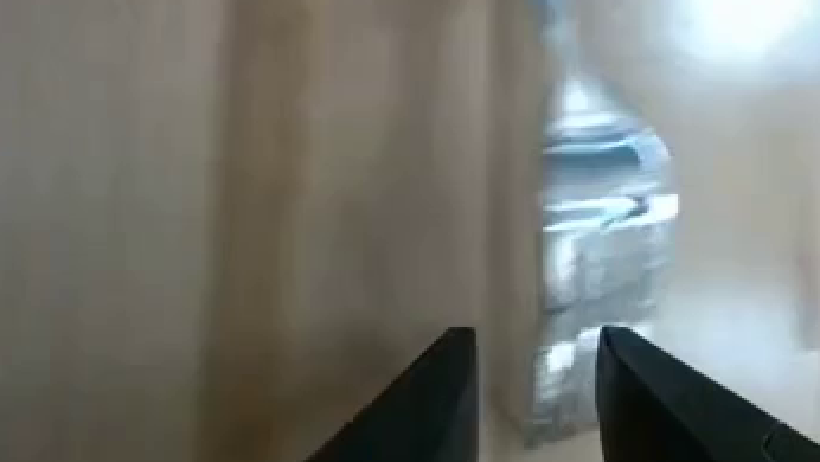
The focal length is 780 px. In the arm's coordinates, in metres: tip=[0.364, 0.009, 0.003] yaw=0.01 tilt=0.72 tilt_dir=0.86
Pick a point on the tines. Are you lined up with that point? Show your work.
Tines: at (586, 254)
Where the gripper would land if lowered vertically: (498, 371)
Gap right in the image ≈ 0.010 m
Gap up in the image ≈ 0.018 m
Image right, in the arm's axes = (cos(yaw), sin(yaw)) = (cos(0.01), sin(0.01)) = (1.000, 0.010)
Image up, in the arm's axes = (-sin(yaw), cos(yaw)) = (-0.010, 1.000)
Move = gap right · image right + gap up · image up = 0.010 · (1.000, 0.010) + 0.018 · (-0.010, 1.000) = (0.010, 0.018) m
Target = tip + move = (0.364, 0.009) + (0.010, 0.018) = (0.374, 0.027) m
Distance to move = √(0.010² + 0.018²) = 0.021 m
Lined up (within 0.02 m)? 0.021 ≥ 0.02, so no
